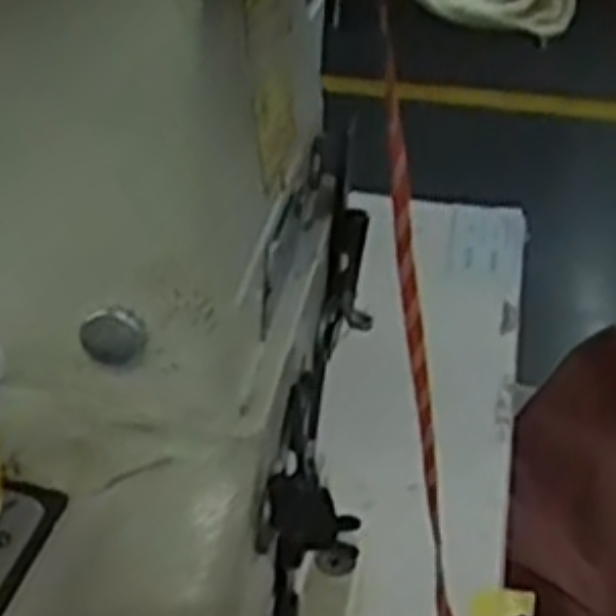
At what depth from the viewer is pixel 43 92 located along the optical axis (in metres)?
0.28

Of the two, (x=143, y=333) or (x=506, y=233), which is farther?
(x=506, y=233)

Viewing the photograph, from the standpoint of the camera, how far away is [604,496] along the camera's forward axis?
2.377 feet

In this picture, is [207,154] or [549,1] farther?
[207,154]

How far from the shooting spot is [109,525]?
0.965ft

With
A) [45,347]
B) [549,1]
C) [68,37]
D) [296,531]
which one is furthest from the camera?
[296,531]

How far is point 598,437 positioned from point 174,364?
510 mm

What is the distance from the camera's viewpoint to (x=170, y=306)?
29.2cm

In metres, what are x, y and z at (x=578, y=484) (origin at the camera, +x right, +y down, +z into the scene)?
(0.153, 0.100, 0.719)

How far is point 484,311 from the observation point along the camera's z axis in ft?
2.15

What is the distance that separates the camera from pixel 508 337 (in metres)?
0.64

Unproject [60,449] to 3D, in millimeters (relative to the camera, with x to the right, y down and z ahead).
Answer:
(-57, 33, 297)

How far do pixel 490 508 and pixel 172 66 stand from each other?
0.31 meters

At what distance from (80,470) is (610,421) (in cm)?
53.6

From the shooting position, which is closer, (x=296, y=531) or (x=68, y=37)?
(x=68, y=37)

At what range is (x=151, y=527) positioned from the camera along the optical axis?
0.30 m

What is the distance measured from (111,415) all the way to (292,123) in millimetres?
96

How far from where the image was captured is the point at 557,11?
246mm

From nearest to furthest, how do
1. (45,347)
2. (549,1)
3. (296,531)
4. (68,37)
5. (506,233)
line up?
(549,1), (68,37), (45,347), (296,531), (506,233)

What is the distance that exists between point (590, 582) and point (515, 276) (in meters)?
0.17

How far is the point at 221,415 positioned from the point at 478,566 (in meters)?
0.23

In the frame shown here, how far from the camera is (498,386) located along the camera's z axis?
1.967ft

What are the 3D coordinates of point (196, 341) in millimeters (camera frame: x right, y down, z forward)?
(-25, 8, 294)
